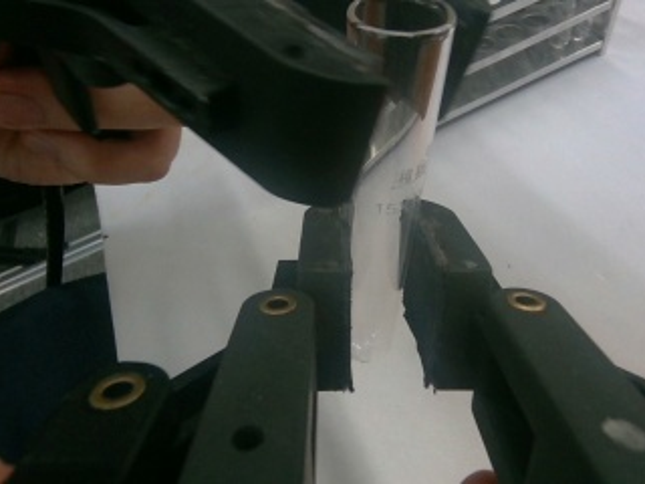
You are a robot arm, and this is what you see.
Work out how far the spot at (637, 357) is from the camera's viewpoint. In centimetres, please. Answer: 18.8 centimetres.
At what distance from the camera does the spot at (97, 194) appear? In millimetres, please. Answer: 345 millimetres.
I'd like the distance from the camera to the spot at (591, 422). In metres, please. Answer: 0.048 metres.
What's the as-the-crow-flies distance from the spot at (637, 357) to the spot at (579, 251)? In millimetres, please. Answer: 61 millimetres.
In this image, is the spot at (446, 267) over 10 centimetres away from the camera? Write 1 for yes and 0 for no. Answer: 0
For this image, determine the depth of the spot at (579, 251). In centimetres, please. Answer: 22.7 centimetres.
